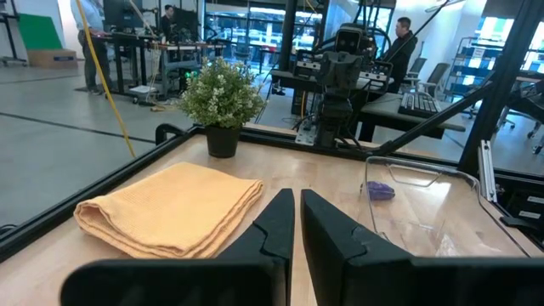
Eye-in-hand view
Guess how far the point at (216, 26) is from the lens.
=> It's roughly 4.410 metres from the lens.
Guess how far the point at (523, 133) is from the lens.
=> It's roughly 4.116 metres from the lens.
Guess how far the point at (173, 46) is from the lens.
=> It's roughly 3.825 metres from the lens.
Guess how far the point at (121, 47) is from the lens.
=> It's roughly 3.874 metres from the lens.
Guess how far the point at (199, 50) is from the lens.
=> It's roughly 4.360 metres from the lens.
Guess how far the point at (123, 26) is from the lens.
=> It's roughly 3.707 metres from the lens.
